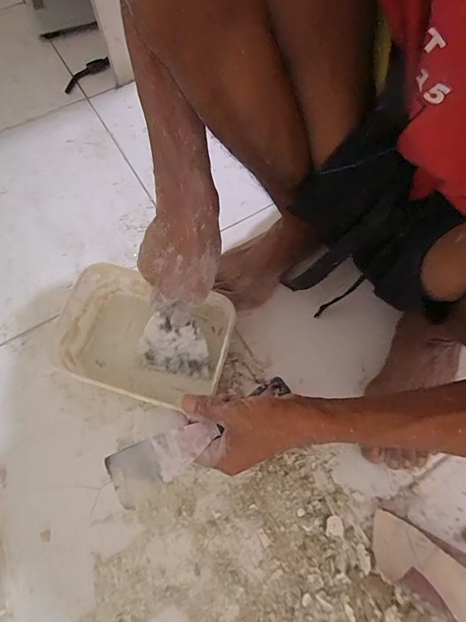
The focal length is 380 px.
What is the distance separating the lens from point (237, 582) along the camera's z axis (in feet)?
1.406

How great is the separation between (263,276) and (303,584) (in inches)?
13.04

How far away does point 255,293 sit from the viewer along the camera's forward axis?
1.675ft

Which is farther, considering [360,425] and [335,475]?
[335,475]

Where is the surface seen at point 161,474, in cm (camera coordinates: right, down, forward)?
(-6.5, 14.1, 35.9)

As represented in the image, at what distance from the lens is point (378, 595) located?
0.418m

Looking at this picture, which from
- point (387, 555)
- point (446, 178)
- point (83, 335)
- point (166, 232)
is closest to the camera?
point (446, 178)

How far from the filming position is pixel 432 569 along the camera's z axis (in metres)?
0.429

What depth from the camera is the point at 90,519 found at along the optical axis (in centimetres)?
44.8

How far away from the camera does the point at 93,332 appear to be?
510 mm

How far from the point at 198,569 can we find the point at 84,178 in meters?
0.573

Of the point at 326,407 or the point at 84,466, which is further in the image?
the point at 84,466

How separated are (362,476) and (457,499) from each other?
104 millimetres

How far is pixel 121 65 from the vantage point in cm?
66.2

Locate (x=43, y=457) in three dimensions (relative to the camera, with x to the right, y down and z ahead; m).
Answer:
(-0.226, 0.166, 0.467)

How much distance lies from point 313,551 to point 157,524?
16.8cm

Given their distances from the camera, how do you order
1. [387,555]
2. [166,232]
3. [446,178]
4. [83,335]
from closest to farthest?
[446,178] < [166,232] < [387,555] < [83,335]

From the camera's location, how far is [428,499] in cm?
45.4

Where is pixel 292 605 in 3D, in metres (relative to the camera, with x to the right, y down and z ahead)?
(0.058, 0.285, 0.419)

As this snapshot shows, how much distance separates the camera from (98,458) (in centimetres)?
46.9

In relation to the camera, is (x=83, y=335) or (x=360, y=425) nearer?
(x=360, y=425)

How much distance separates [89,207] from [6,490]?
400 millimetres

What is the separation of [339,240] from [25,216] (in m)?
0.492
